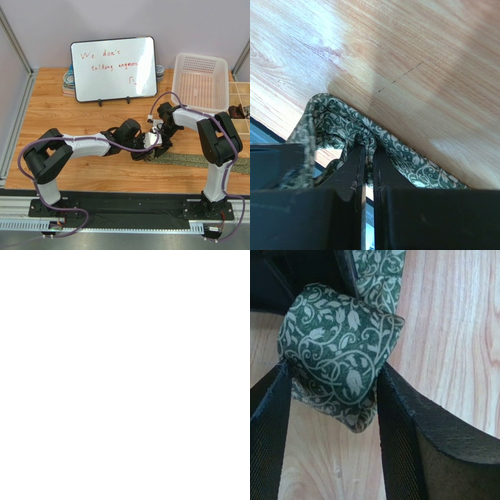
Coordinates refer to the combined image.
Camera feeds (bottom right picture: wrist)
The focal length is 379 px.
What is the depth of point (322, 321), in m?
0.136
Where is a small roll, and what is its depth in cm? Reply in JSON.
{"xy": [338, 342], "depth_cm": 13.4}
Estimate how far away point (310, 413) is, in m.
0.187
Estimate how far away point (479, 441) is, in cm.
7.6
